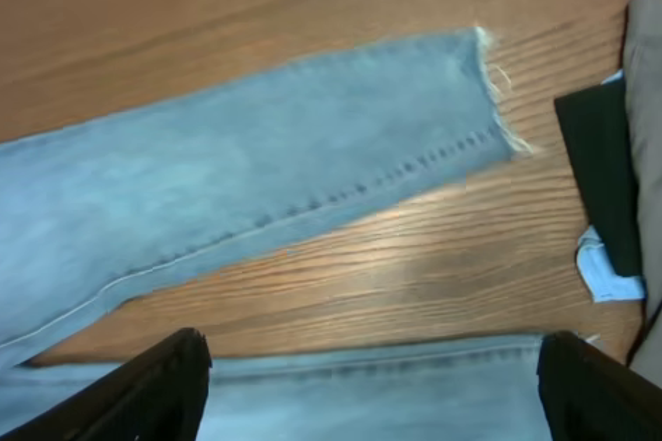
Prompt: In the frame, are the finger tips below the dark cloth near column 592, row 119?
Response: Yes.

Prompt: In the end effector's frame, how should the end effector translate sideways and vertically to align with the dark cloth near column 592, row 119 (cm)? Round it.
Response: Right 18 cm, down 3 cm.

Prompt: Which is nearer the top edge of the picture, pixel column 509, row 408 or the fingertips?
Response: The fingertips.

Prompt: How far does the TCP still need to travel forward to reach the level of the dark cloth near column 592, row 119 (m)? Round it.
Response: About 0.29 m.

